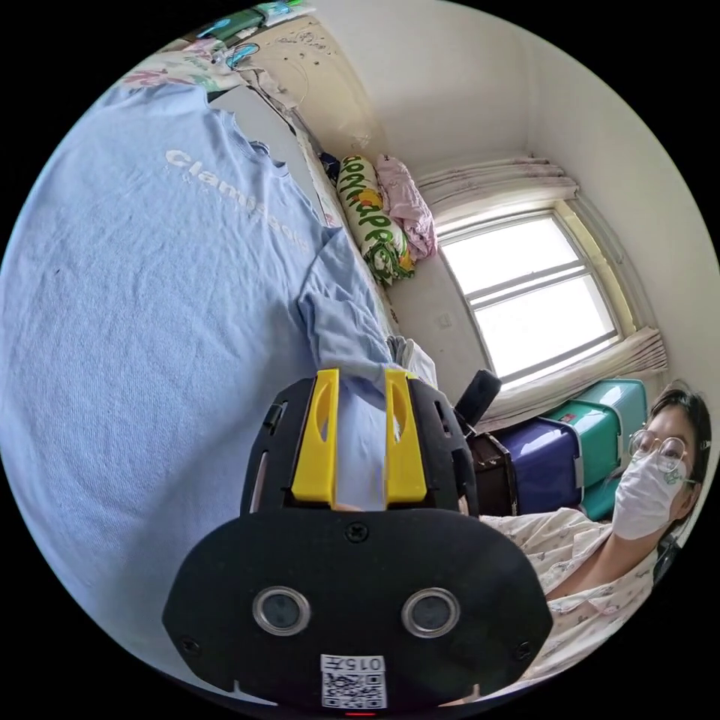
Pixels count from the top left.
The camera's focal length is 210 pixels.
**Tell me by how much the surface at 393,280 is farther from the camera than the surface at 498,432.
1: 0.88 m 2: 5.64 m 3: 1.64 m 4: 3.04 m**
1: 0.88 m

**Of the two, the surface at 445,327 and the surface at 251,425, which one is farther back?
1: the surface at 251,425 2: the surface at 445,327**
2: the surface at 445,327

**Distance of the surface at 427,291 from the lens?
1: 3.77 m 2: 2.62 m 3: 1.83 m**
2: 2.62 m

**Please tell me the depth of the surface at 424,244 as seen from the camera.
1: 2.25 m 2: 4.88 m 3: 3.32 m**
1: 2.25 m

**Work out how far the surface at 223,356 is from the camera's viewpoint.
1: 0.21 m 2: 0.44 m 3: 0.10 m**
1: 0.21 m

